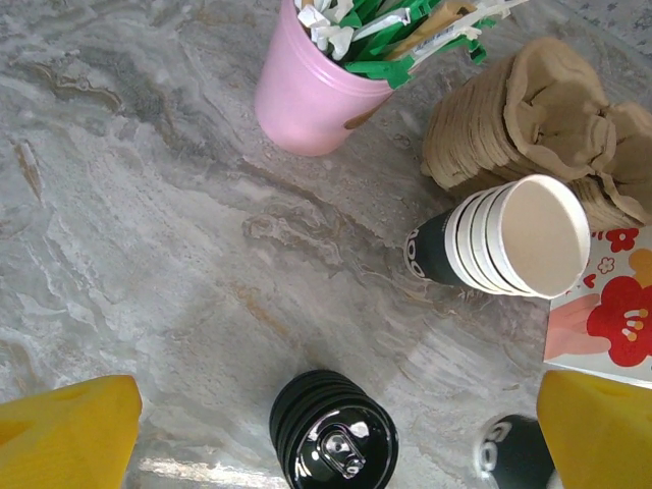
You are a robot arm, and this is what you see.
distance from camera to the carriers at pixel (530, 113)? In metres, please. A rough figure will do. Number only. -> 0.36
Quick check: how far is the lids at pixel (335, 441) from the carriers at pixel (530, 113)? In metres, please. A rough figure will do. Number only. -> 0.33
The pink pot at pixel (307, 97) closer than 0.4 meters to the lens? Answer yes or no. -> Yes.
Depth reading at the lids at pixel (335, 441)? In metres, please. A rough figure will do. Number only. -> 0.31
